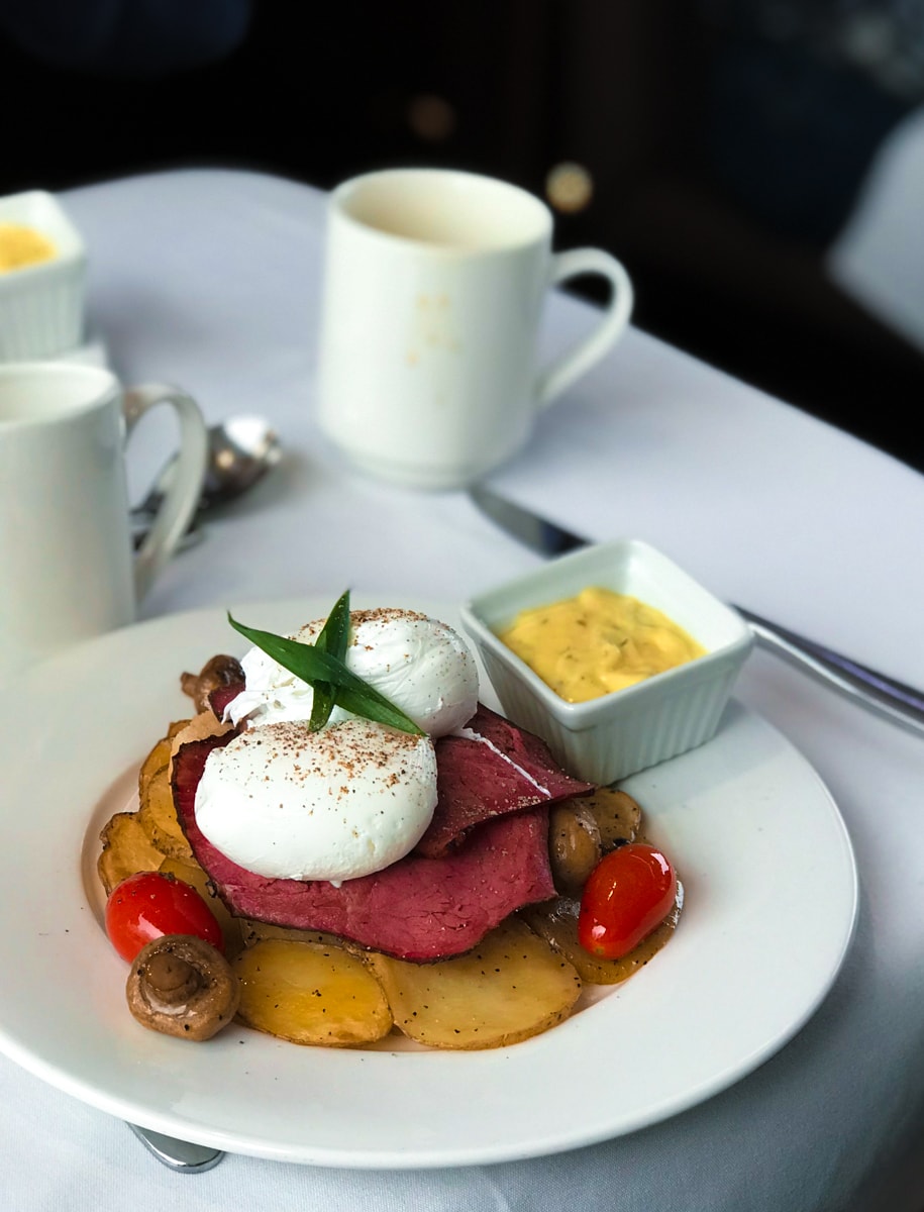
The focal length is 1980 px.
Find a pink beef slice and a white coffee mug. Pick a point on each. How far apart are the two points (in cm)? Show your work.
Pink beef slice: at (394, 893), depth ≈ 49.9 cm
White coffee mug: at (444, 321), depth ≈ 68.0 cm
Offset in the image plane ≈ 17.0 cm
Depth offset = 68.0 − 49.9 = 18.1 cm
Total distance = √(offset in the image plane² + depth offset²) = √(17.0² + 18.1²) = 24.8 cm
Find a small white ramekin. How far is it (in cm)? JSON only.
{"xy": [629, 709], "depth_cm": 54.7}
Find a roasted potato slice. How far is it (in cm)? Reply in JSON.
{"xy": [482, 990], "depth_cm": 48.8}
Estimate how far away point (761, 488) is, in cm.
74.2
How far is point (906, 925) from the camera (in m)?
0.532
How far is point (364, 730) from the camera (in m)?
0.513
